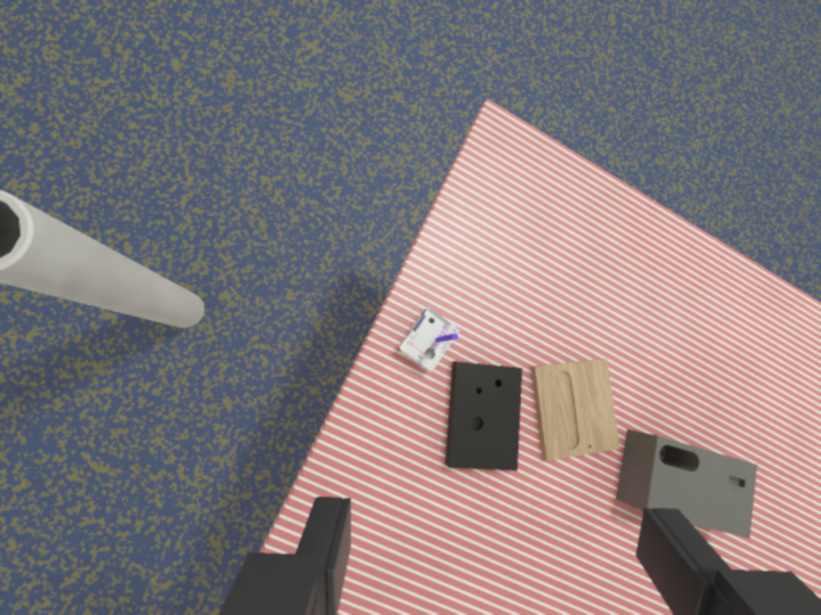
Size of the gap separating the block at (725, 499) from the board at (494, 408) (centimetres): 15 cm
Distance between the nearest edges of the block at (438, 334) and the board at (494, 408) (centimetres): 2 cm
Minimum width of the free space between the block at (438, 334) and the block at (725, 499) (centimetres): 28 cm
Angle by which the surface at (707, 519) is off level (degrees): 0 deg
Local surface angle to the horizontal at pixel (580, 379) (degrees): 0 deg
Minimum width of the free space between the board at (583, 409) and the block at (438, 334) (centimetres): 11 cm
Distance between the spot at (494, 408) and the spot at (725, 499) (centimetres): 32 cm
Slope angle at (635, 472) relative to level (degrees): 90 deg
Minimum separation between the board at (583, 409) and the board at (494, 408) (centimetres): 2 cm
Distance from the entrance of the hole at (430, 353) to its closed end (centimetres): 1 cm
